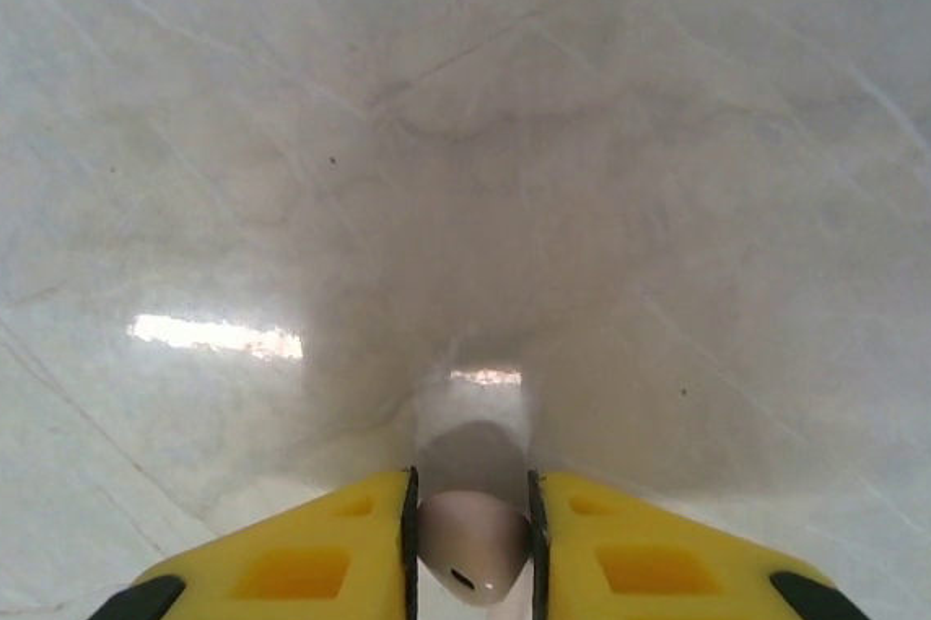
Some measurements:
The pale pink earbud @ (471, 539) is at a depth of nine centimetres.
